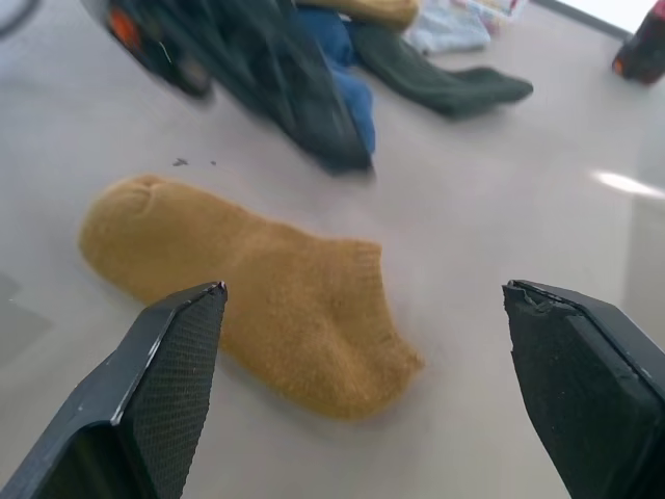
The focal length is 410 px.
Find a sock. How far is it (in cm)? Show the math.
Location: (270, 303)
Edge pixels: (119, 182), (415, 375)
Span in the image = sqrt((415 - 119)^2 + (375 - 182)^2) = 353 px
Real span ≈ 17.3 cm
Distance = focal length * real span / span in the image = 410 * 17.3 / 353 = 20.1 cm
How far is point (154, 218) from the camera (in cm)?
20.2
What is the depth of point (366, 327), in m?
0.19
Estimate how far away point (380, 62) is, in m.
0.35
